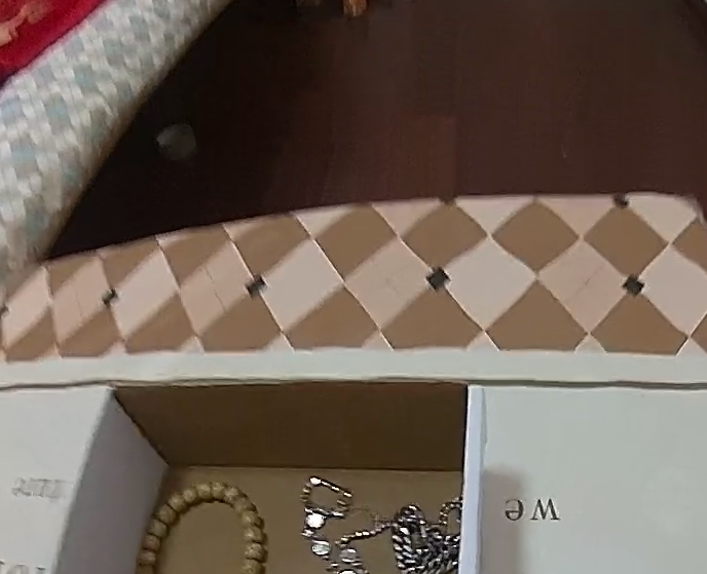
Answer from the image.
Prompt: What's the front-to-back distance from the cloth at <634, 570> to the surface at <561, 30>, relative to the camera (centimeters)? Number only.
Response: 139.4

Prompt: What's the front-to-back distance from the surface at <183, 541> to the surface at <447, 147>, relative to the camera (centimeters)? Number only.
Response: 97.2

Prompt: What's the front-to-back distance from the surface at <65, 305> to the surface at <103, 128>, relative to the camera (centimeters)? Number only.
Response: 31.6

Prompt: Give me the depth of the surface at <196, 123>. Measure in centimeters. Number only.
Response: 155.6

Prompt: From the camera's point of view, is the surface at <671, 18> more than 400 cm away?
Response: No

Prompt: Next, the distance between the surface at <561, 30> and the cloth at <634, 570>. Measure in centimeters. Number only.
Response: 169.9

